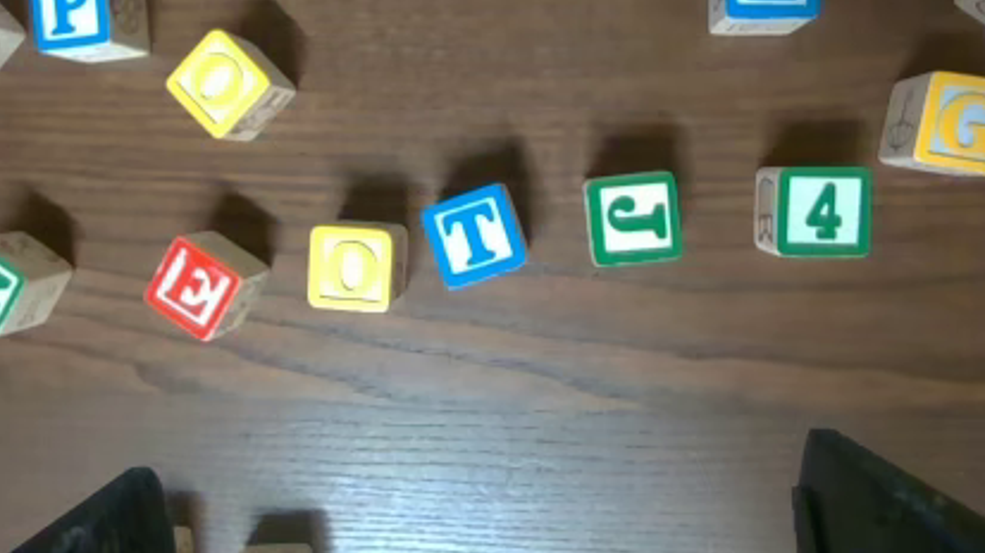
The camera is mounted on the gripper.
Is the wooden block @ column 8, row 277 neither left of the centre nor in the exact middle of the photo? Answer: no
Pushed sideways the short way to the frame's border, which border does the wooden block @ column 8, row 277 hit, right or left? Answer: left
